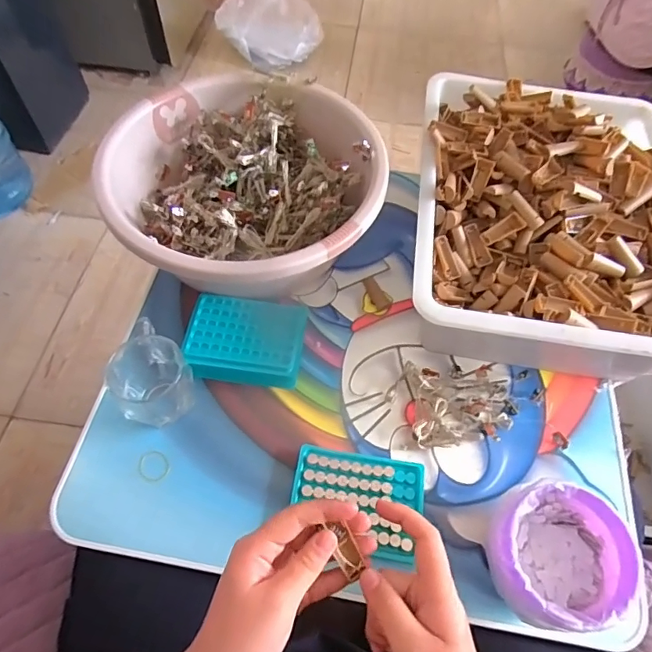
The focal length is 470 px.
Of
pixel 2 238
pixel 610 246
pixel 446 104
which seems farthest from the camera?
pixel 2 238

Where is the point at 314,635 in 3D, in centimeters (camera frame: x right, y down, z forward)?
(-1.1, 28.9, 43.6)

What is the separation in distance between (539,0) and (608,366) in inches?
85.39

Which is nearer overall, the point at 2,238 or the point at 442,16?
the point at 2,238

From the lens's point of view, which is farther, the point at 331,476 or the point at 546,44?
the point at 546,44

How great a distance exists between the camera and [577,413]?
0.546 metres

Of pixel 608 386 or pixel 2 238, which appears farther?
pixel 2 238

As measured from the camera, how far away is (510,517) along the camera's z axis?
409 mm

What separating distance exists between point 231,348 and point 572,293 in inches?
14.64

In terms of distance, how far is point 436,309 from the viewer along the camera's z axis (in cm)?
46.4

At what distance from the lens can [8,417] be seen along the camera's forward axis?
1013mm

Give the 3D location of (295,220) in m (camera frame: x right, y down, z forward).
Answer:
(-0.037, -0.131, 0.578)

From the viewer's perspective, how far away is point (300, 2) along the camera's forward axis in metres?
1.736

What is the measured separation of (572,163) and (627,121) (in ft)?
0.613

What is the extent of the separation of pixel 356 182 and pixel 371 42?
1.613 metres

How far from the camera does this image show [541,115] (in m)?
0.587

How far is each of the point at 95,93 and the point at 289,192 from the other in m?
1.377

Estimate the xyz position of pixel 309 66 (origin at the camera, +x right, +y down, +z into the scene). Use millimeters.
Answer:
(-60, -972, 1742)

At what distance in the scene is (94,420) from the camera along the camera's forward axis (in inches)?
19.82

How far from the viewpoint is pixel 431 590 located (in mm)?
302

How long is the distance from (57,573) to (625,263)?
0.720 m

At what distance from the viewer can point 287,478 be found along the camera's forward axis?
1.631 ft

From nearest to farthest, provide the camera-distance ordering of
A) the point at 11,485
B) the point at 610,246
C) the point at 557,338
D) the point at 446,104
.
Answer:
the point at 557,338 → the point at 610,246 → the point at 446,104 → the point at 11,485
